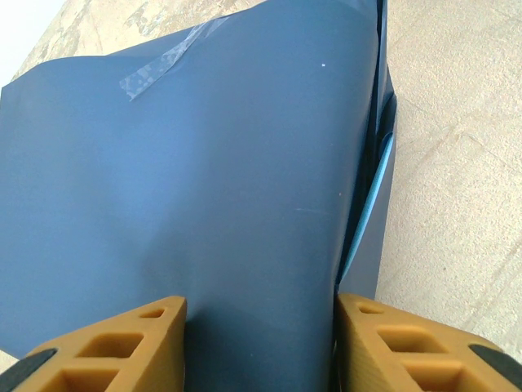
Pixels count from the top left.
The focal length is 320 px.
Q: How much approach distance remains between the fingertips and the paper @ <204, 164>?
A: approx. 1.1 inches
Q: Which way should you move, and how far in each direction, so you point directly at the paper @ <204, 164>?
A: left: 0.7 inches, up: 1.4 inches
